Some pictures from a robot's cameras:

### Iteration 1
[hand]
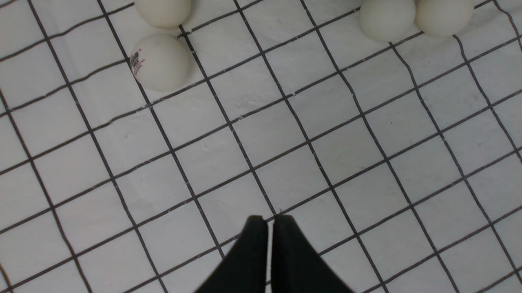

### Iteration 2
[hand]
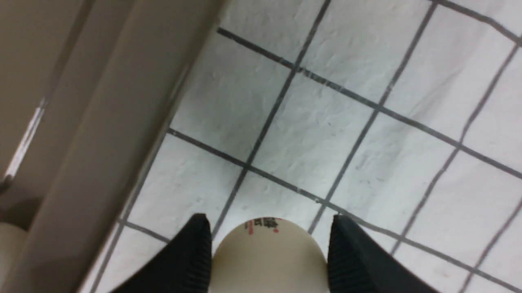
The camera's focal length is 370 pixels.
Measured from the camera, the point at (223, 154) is 15.5 centimeters away.
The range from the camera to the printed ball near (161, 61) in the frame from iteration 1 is 24.6 centimeters.
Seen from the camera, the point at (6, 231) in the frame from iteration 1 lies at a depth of 25.9 centimeters.
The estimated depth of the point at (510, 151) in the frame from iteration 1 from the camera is 28.4 centimeters.
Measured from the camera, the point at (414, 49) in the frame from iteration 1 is 28.9 centimeters away.
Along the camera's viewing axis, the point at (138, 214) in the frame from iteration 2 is 16.2 centimeters out.
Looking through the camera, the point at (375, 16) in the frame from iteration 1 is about 26.5 centimeters away.
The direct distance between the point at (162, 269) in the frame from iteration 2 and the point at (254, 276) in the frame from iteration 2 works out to 2.5 centimeters.
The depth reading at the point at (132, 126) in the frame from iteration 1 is 27.2 centimeters.
